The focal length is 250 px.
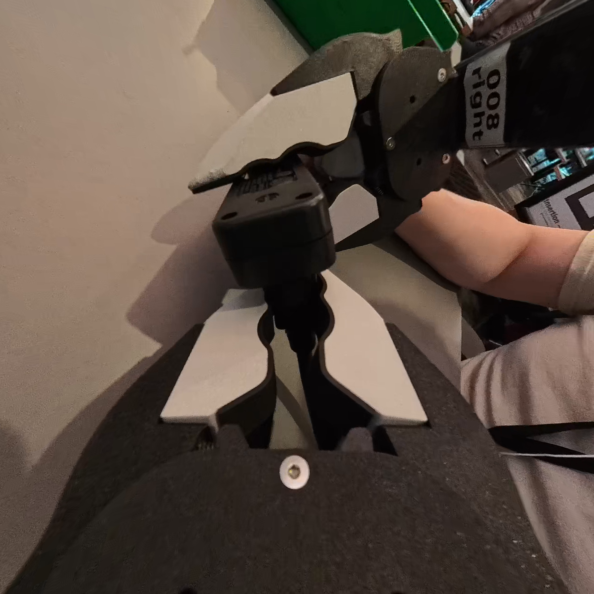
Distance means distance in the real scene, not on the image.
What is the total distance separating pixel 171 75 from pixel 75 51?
0.06m

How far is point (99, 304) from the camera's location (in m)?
0.13

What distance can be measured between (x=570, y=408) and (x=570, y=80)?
284 mm

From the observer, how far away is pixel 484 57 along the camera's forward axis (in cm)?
11.6

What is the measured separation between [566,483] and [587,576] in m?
0.06

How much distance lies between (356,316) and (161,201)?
0.14m

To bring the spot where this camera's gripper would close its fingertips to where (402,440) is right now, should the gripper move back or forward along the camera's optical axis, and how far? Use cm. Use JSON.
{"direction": "back", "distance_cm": 8.5}

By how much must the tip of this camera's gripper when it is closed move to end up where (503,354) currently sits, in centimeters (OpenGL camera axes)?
(26.2, -8.1, -17.2)

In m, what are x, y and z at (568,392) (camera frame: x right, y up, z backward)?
(0.263, -0.092, -0.242)

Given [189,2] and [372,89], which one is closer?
[372,89]

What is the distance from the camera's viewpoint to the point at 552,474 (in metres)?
0.21

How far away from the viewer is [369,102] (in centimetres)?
13.0

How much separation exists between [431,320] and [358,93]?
25.1 cm

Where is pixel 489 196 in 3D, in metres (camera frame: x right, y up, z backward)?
(2.574, 1.348, -3.336)

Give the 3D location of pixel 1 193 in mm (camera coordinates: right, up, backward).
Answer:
(-140, 49, -117)

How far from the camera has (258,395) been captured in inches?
2.71

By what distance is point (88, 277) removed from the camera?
0.13 m

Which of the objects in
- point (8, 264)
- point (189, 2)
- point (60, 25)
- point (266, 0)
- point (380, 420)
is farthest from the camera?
point (266, 0)

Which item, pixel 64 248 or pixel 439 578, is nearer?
pixel 439 578

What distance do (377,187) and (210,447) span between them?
0.15 m

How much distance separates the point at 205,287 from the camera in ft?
0.52

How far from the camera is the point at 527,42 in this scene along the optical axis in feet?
0.31

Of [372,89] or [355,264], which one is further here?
[355,264]

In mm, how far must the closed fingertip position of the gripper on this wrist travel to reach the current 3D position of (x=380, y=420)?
93

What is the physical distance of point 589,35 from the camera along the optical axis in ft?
0.25

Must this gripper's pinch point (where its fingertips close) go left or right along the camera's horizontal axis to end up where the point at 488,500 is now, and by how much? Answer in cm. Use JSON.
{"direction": "right", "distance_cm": 3.9}

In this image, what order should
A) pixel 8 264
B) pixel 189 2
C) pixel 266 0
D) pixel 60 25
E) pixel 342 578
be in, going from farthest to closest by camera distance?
pixel 266 0 > pixel 189 2 > pixel 60 25 > pixel 8 264 > pixel 342 578
